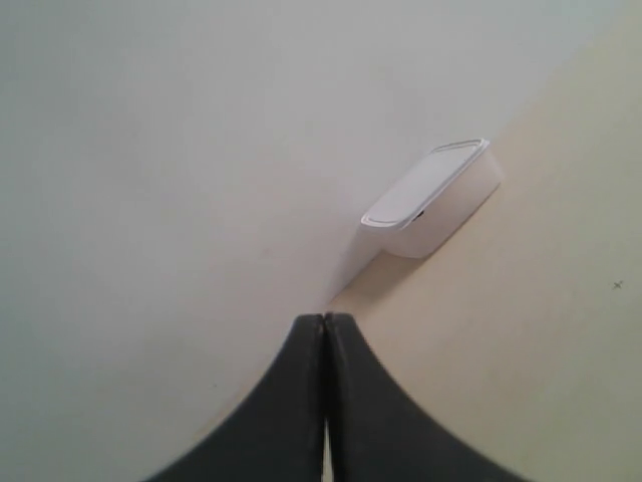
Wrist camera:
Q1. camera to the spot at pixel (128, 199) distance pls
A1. 62.6 cm

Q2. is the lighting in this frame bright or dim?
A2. It's fairly dim, with soft, flat light.

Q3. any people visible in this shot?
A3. No, nobody is in view.

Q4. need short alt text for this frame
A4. Tilted wrist-camera view of a white box-like object

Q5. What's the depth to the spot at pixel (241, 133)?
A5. 66.3 cm

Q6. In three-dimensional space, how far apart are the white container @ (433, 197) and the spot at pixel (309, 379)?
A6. 56.0 cm

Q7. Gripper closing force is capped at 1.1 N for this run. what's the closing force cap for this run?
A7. 1.1 N

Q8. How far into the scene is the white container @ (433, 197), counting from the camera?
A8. 62.4 cm

